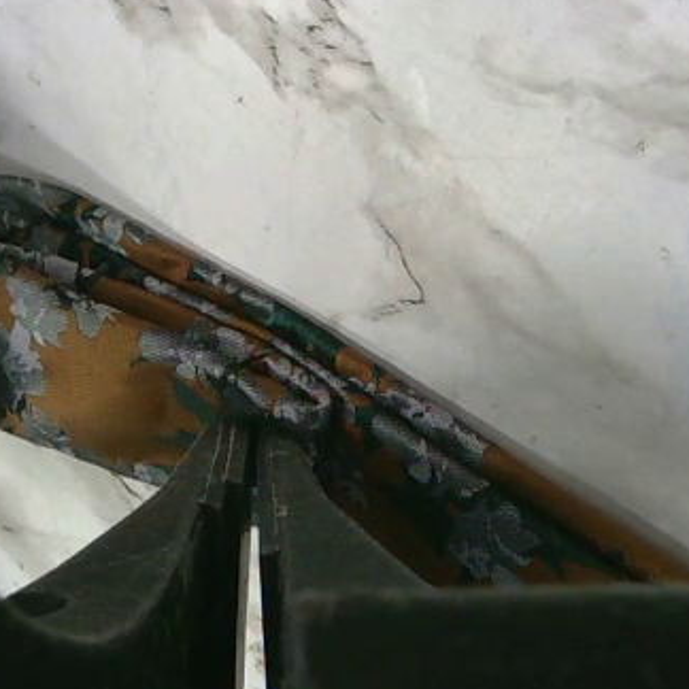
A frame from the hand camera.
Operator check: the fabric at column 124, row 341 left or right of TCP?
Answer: Left
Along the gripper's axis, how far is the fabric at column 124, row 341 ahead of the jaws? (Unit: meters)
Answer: 0.01 m
